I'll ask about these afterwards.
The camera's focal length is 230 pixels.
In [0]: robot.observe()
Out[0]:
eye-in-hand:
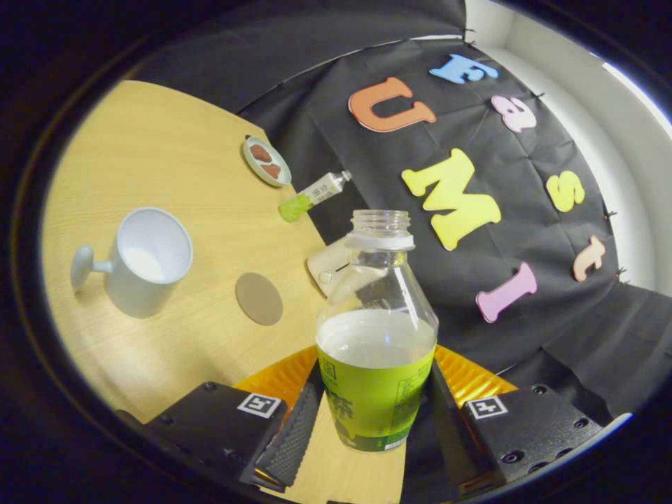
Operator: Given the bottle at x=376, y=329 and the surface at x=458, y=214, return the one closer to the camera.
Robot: bottle at x=376, y=329
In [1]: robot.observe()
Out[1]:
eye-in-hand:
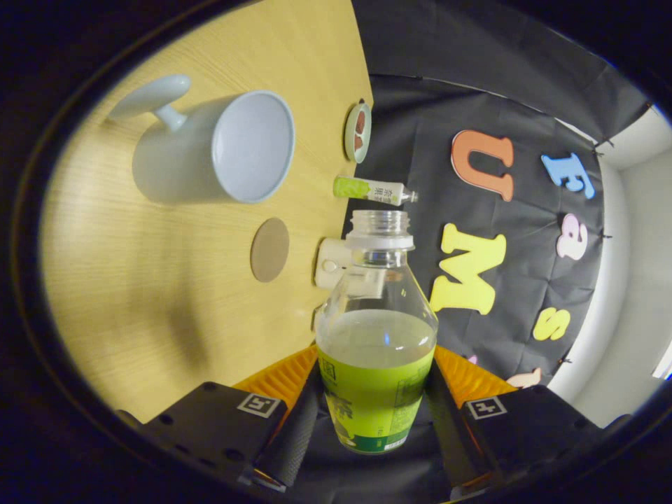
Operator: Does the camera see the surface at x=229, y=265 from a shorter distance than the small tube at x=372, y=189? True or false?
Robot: True
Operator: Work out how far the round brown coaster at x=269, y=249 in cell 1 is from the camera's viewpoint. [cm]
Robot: 35.8
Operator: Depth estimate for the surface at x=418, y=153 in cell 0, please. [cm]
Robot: 69.1
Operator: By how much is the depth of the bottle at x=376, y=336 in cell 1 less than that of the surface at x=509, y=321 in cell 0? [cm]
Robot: 59.2
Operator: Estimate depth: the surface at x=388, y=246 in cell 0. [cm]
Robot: 10.3
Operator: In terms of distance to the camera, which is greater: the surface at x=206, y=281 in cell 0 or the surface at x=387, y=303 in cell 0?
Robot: surface at x=206, y=281 in cell 0
